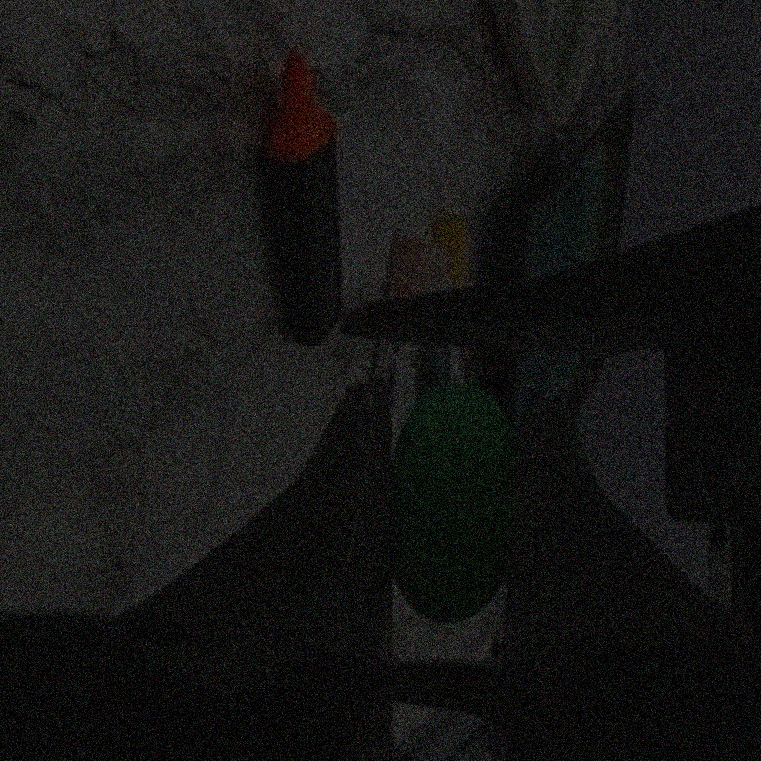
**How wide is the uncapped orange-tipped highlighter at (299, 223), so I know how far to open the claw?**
0.022 m

